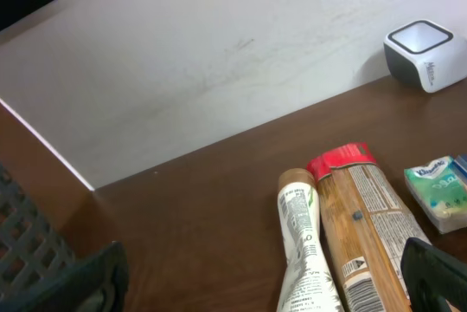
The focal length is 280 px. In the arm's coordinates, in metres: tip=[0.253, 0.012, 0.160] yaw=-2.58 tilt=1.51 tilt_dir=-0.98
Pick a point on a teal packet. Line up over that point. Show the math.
Teal packet: pixel (437, 189)
Where the gripper would land: below the picture
Gap right in the picture ≈ 0.120 m
Gap up in the picture ≈ 0.151 m
Picture right, in the arm's axes = (cos(yaw), sin(yaw)) = (cos(-2.58), sin(-2.58)) = (-0.846, -0.533)
Picture up, in the arm's axes = (-sin(yaw), cos(yaw)) = (0.533, -0.846)
Move = gap right × picture right + gap up × picture up = 0.120 × (-0.846, -0.533) + 0.151 × (0.533, -0.846) = (-0.021, -0.192) m
Goal = tip + move = (0.253, 0.012) + (-0.021, -0.192) = (0.232, -0.180) m
Distance to move = √((-0.021)² + (-0.192)²) = 0.193 m
Lined up already (within 0.02 m)? 0.193 ≥ 0.02, so no
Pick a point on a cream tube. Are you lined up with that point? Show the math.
Cream tube: pixel (309, 290)
Where the gripper would land: below the picture
Gap right in the picture ≈ -0.016 m
Gap up in the picture ≈ 0.073 m
Picture right, in the arm's axes = (cos(yaw), sin(yaw)) = (cos(-2.58), sin(-2.58)) = (-0.846, -0.533)
Picture up, in the arm's axes = (-sin(yaw), cos(yaw)) = (0.533, -0.846)
Move = gap right × picture right + gap up × picture up = -0.016 × (-0.846, -0.533) + 0.073 × (0.533, -0.846) = (0.052, -0.053) m
Goal = tip + move = (0.253, 0.012) + (0.052, -0.053) = (0.305, -0.041) m
Distance to move = √(0.052² + (-0.053)²) = 0.074 m
Lined up (within 0.02 m)? 0.074 ≥ 0.02, so no
